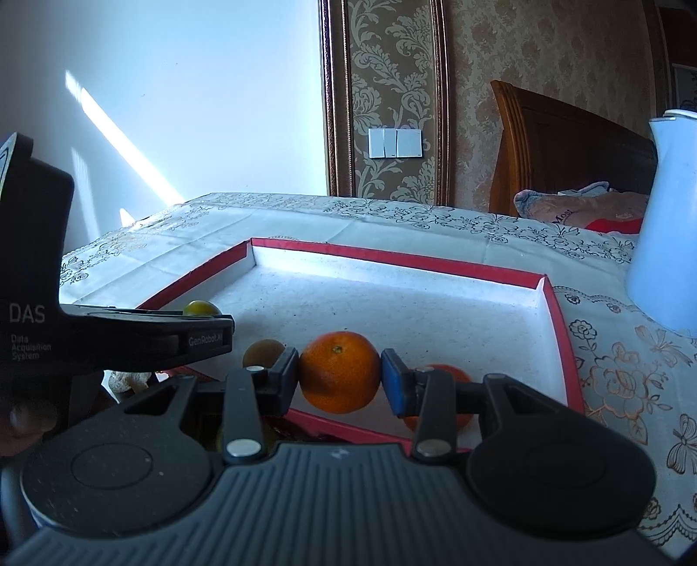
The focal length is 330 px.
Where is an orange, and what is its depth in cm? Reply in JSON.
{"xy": [340, 378], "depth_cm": 12.8}
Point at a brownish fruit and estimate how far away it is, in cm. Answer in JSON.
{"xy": [262, 352], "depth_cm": 20.4}
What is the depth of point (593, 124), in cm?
108.5
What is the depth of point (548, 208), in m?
0.88
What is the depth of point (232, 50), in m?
0.73
